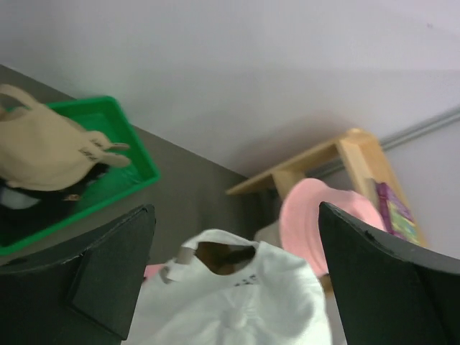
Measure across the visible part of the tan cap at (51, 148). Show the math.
Actual span ≈ 13.3 cm
Endpoints: (30, 189), (67, 120)
Apparent span = √((67 − 30)² + (189 − 120)²) = 78 px
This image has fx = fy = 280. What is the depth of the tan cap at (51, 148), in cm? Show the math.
Distance = focal length × actual span ÷ apparent span = 280 × 13.3 ÷ 78 = 47.7 cm
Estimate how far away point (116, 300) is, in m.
0.10
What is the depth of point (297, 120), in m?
0.85
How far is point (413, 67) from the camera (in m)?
0.70
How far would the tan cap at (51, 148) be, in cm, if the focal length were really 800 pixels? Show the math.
Distance = focal length × actual span ÷ apparent span = 800 × 13.3 ÷ 78 = 136.4 cm
